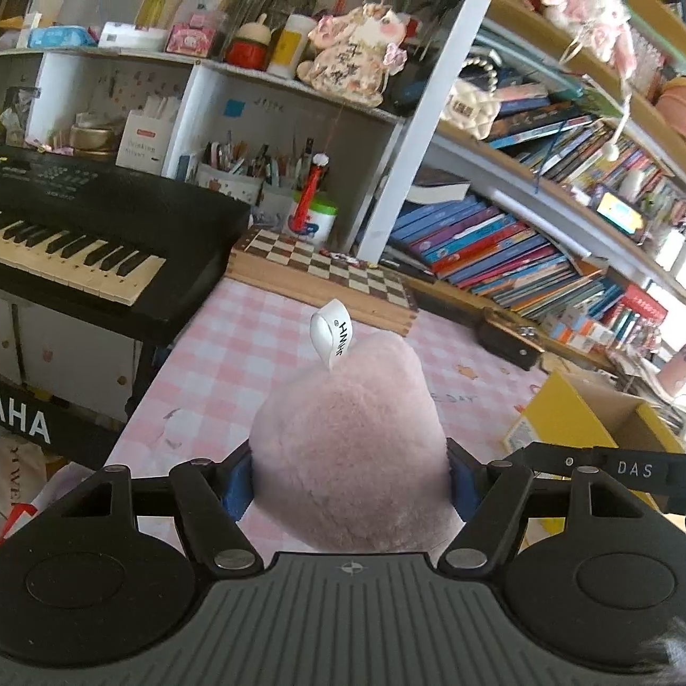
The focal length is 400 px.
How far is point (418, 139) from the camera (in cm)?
56.0
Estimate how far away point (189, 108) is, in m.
0.58
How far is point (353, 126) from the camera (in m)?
0.78
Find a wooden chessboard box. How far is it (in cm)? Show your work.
Location: (268, 260)
Opposite edges: (233, 248), (417, 309)
Apparent size = sqrt((417 - 233)^2 + (309 - 248)^2) = 194 px
True size ≈ 27.6 cm
Depth = focal length * true size / apparent size = 400 * 27.6 / 194 = 56.9 cm
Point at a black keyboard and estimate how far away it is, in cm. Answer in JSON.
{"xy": [125, 251], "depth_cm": 44.7}
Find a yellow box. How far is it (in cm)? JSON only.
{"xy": [573, 410], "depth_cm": 35.7}
